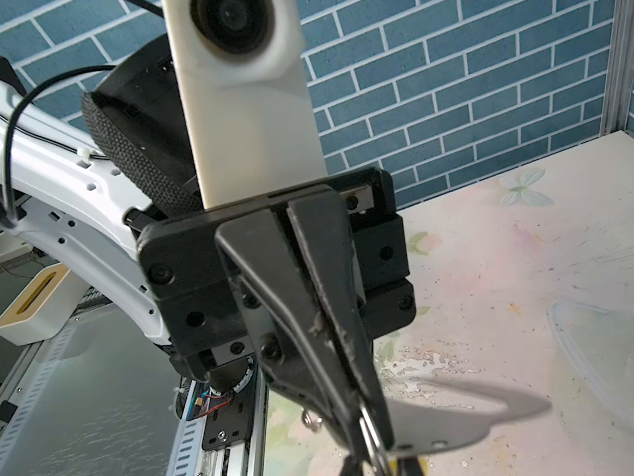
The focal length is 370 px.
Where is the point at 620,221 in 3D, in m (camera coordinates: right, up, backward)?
(0.460, 0.025, -0.494)

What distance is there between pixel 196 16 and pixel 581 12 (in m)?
0.73

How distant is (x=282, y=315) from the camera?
0.10 meters

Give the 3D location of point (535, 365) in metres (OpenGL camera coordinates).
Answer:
(0.268, -0.146, -0.408)

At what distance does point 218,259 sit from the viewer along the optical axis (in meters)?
0.13

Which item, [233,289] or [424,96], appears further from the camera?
[424,96]

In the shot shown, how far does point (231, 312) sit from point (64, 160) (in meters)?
0.21

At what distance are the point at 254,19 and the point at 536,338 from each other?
0.47 metres

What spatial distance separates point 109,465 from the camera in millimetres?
578

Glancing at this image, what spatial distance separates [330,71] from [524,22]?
32.8cm

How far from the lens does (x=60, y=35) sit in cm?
60.9

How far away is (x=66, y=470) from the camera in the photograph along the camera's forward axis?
606mm

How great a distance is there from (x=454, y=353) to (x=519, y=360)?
3.21 inches

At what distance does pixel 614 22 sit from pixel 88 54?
0.84 m

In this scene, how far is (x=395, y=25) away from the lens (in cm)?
58.8

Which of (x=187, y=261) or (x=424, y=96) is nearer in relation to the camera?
(x=187, y=261)

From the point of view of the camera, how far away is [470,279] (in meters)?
0.54

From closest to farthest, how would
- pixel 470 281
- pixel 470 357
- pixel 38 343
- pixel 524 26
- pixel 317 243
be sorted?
pixel 317 243 < pixel 470 357 < pixel 470 281 < pixel 524 26 < pixel 38 343

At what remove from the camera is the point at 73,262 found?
1.307ft

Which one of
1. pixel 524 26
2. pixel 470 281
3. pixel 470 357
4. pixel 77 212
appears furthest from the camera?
pixel 524 26

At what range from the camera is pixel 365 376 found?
8.5 cm

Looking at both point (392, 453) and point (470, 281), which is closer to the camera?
point (392, 453)

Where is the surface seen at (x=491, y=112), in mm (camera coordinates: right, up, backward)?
(334, 221, -666)
